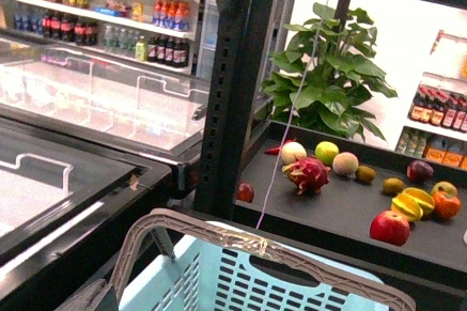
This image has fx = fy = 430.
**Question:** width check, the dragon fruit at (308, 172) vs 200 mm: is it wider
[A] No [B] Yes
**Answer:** A

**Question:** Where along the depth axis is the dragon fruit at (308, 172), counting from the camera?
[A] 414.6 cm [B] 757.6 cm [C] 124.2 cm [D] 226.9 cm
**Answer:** C

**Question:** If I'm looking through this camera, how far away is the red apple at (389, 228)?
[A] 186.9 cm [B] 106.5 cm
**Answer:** B

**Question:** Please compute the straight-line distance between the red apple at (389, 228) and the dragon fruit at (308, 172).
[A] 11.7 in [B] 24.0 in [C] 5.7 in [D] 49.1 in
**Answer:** A

